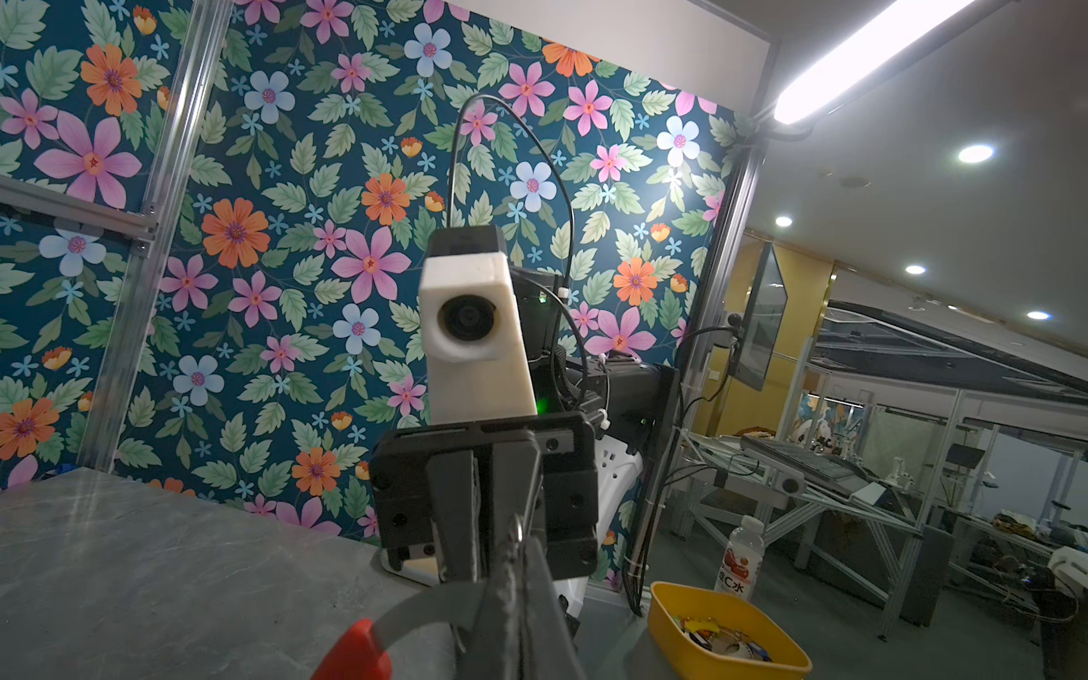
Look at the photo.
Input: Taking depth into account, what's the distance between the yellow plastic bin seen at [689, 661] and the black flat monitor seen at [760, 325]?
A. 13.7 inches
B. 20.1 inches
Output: B
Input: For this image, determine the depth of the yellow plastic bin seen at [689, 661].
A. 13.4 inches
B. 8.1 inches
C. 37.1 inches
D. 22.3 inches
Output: D
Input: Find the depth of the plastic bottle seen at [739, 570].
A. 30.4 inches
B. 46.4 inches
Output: A
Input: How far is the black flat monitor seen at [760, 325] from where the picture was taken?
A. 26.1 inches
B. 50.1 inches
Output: A
